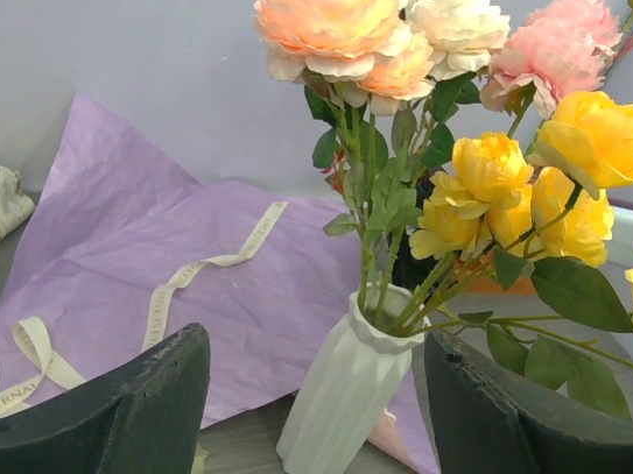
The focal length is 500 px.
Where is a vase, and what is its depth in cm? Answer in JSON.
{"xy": [361, 362], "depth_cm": 41.7}
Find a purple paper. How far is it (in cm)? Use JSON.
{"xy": [128, 221], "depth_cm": 74.3}
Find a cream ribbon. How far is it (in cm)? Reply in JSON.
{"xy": [29, 332], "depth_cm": 53.9}
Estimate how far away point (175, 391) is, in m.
0.113
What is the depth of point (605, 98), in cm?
22.4
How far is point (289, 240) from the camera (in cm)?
83.5
